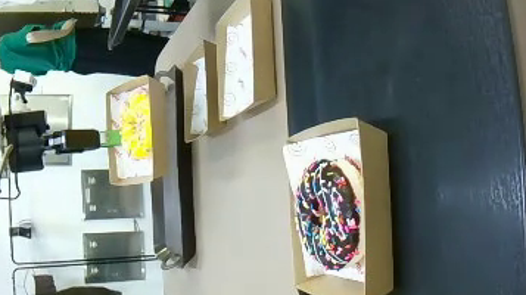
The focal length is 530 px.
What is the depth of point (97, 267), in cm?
441.5
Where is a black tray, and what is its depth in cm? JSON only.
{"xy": [397, 25], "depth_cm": 39.3}
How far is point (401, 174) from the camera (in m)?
0.40
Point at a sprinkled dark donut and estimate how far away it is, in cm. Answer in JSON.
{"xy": [324, 196], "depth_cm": 43.9}
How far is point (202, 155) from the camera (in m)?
0.92
